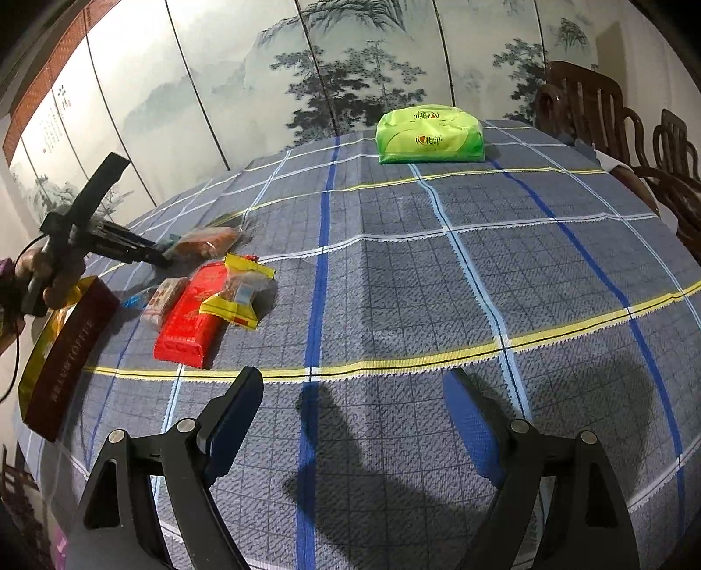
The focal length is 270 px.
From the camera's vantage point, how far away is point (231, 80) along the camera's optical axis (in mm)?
700

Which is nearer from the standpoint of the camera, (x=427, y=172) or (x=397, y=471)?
(x=397, y=471)

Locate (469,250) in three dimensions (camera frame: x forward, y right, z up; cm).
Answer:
(17.6, 8.3, 3.3)

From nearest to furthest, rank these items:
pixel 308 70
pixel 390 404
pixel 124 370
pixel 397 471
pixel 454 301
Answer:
pixel 397 471 → pixel 390 404 → pixel 454 301 → pixel 124 370 → pixel 308 70

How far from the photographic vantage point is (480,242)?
17.9cm

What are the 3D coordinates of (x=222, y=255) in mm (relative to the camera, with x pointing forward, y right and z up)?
(251, -131, 42)

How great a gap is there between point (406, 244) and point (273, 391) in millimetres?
136

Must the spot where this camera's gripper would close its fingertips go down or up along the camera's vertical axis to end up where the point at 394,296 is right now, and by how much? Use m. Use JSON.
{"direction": "up", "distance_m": 0.037}

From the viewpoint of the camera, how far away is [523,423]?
6.6 cm

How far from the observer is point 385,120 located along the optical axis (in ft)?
0.944

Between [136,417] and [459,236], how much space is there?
281mm

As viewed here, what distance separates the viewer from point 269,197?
1.080 feet

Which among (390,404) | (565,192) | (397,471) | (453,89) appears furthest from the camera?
(453,89)

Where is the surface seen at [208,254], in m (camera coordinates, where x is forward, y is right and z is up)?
(0.253, -0.150, 0.045)

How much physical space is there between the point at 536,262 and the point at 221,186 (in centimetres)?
52.0

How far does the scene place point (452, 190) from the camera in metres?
0.236

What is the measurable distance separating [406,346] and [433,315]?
0.081 ft

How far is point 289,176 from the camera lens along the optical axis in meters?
0.367

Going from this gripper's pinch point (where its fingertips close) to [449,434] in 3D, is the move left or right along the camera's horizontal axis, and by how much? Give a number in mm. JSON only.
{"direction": "right", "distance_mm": 41}

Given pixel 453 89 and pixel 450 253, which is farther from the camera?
pixel 453 89

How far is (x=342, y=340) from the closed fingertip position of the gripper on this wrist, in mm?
25

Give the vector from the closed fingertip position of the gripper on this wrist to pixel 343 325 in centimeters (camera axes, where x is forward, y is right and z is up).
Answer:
(2.8, -0.6, 2.0)

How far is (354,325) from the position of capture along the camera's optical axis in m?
0.155

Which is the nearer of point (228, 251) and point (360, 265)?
point (360, 265)

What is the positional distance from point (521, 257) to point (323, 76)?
97.1 centimetres

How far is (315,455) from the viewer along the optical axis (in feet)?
0.357
